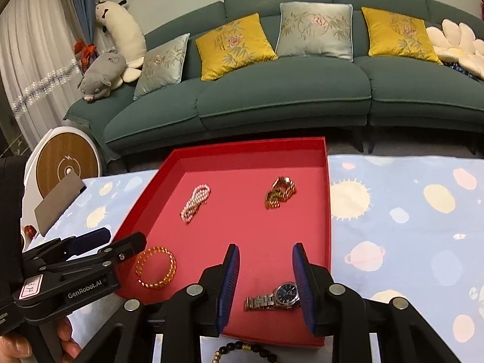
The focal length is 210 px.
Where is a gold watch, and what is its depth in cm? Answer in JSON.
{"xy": [280, 192], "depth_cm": 26.4}
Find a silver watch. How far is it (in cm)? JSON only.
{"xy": [274, 297], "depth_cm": 16.8}
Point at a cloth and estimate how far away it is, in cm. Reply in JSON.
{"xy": [437, 245], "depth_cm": 17.0}
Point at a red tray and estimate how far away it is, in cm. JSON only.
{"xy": [236, 221], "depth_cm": 26.0}
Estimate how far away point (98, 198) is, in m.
0.377
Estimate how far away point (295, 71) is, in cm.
76.6
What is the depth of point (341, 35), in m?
0.815
